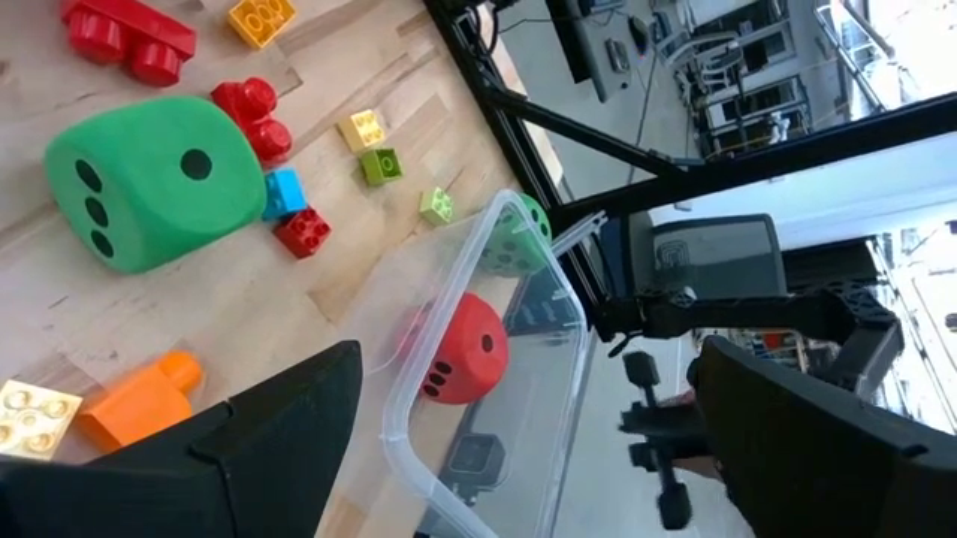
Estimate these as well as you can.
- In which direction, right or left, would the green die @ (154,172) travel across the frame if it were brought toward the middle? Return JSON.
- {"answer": "right"}
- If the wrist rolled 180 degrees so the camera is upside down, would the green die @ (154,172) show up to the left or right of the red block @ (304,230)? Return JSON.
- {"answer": "right"}
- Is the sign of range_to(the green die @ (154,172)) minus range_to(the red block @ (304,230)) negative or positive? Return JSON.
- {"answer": "negative"}
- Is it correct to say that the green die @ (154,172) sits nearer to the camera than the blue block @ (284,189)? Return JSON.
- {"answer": "yes"}
